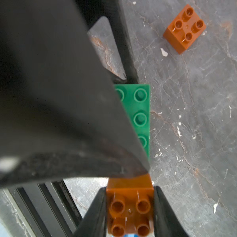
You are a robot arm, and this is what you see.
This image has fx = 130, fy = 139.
How far away is the orange-brown four-stud brick at (130,205) from the hand's fingertips in centimeters?

1.3 cm

